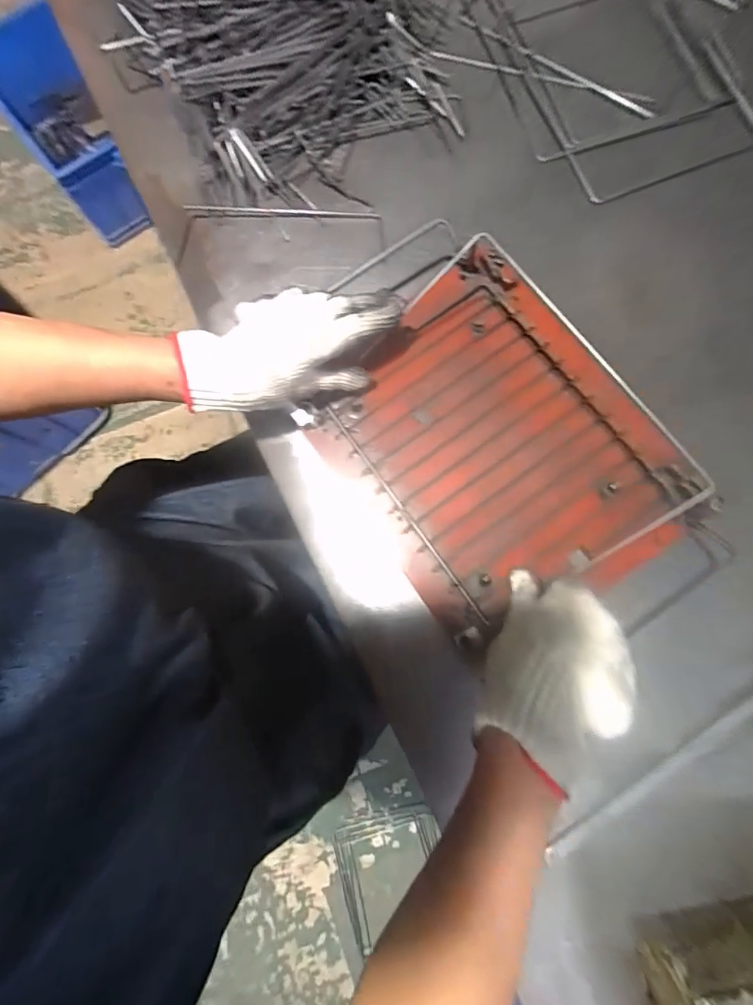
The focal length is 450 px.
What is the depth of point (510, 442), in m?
0.366
